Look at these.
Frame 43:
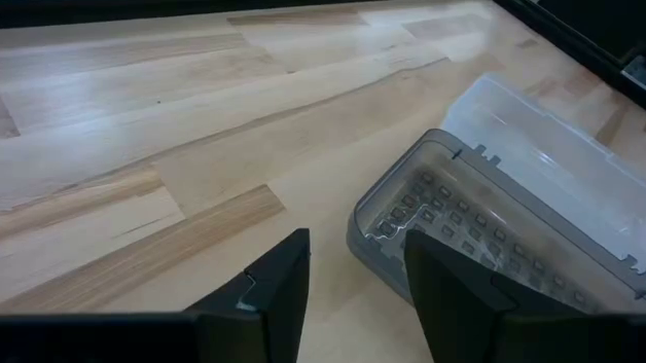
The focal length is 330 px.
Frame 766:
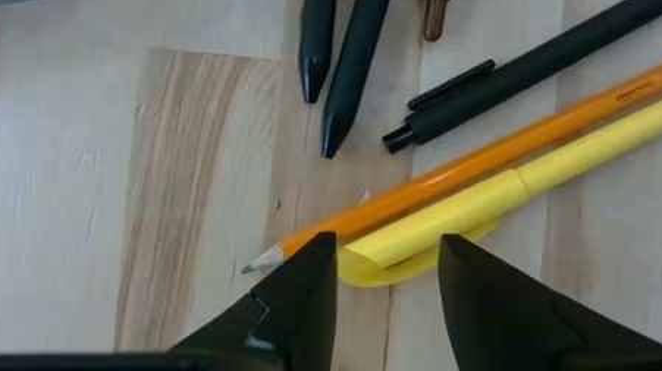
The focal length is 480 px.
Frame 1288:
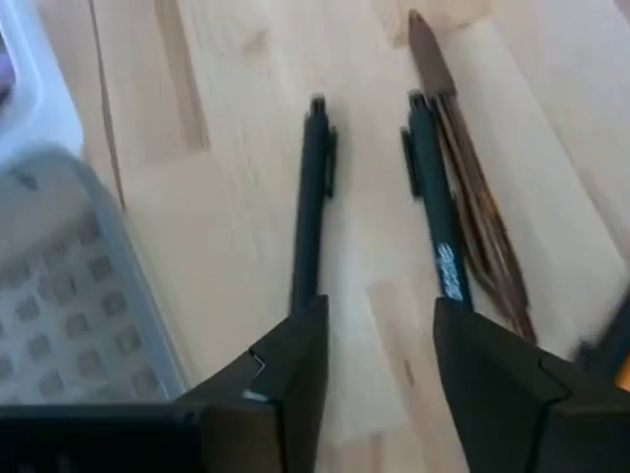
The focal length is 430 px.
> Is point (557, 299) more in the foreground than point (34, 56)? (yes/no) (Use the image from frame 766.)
Yes.
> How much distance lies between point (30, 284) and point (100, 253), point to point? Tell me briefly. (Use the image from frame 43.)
My estimate is 0.028 m.
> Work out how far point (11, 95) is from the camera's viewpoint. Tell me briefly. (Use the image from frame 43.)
Depth: 0.199 m.
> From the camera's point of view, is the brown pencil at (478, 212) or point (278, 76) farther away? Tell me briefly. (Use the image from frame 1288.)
Point (278, 76) is further.
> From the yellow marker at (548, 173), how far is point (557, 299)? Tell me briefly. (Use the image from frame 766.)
That's roughly 0.077 m.
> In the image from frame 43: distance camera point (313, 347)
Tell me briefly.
That's 0.163 m.
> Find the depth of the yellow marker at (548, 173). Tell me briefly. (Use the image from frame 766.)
It's about 0.139 m away.
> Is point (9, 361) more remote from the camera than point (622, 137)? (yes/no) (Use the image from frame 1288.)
Yes.
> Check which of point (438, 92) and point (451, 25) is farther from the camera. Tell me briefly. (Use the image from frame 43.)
Point (451, 25), I'd say.
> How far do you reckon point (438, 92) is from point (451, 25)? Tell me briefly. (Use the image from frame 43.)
0.170 m or so.
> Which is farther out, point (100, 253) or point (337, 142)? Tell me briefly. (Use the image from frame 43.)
Point (337, 142) lies farther out.
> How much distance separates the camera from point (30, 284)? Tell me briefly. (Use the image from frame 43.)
Approximately 0.147 m.
